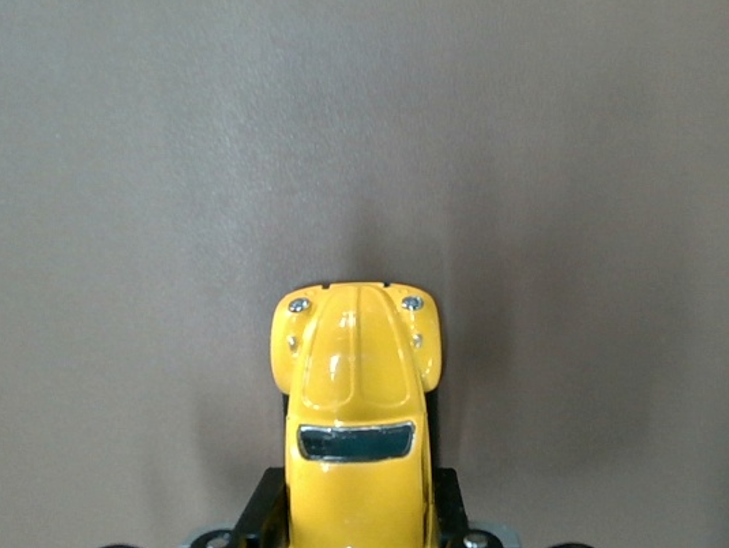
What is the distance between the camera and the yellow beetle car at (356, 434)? 13.0 cm.
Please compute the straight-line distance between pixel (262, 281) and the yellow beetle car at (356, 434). 5.3 cm.
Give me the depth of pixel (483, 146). 15.0 cm.
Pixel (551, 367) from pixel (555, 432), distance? 2.1 cm.
